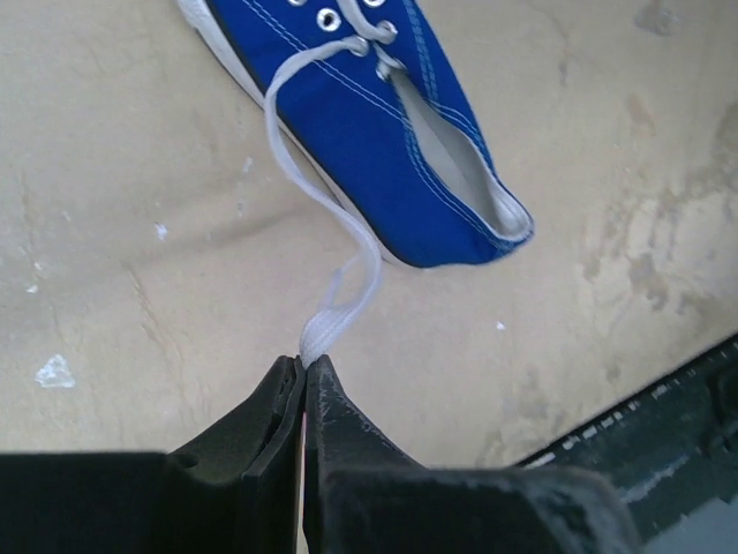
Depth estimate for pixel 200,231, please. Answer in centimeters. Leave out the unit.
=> 24.5
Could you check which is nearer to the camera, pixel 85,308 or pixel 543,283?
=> pixel 85,308
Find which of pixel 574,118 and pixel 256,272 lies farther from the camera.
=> pixel 574,118
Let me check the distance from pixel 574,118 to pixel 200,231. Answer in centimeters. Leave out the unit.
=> 24.4
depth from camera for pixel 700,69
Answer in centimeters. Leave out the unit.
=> 36.2
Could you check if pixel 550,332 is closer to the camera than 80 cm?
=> yes
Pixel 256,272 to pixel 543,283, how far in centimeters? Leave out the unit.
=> 18.8
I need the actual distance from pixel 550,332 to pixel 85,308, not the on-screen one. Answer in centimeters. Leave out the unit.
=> 28.1
